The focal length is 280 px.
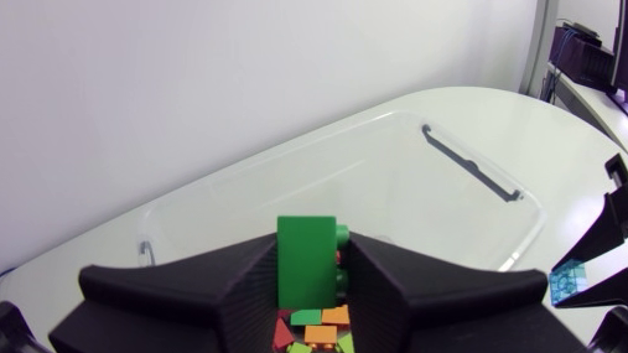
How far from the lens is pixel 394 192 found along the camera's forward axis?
0.331 m

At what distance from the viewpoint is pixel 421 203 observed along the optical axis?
30.4 centimetres

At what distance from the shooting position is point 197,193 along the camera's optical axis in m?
0.213

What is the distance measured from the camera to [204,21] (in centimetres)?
35.2

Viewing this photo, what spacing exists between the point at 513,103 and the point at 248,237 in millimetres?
776

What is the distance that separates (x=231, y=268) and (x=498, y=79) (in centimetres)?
134.6

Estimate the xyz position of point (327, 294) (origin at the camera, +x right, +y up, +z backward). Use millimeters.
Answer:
(5, -41, -92)

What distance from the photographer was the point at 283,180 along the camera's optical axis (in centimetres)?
24.7

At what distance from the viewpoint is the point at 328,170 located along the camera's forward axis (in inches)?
10.50

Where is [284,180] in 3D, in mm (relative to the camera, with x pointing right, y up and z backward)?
(-26, -3, -248)

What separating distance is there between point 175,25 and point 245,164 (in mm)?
280

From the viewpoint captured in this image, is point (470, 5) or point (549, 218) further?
point (470, 5)

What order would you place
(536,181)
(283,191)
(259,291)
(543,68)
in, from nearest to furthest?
(259,291)
(283,191)
(536,181)
(543,68)

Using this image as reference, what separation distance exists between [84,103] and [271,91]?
1.077ft

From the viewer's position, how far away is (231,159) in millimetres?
523

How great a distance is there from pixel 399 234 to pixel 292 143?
0.947 feet

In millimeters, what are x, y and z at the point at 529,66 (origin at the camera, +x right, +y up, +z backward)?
(671, 331, -631)

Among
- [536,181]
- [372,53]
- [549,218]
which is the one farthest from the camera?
[372,53]

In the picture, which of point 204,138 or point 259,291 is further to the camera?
point 204,138

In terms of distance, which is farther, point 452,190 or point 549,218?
point 549,218

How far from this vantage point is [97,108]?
0.326 m

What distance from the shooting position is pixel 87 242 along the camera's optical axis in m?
0.381

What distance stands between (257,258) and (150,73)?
0.404 metres
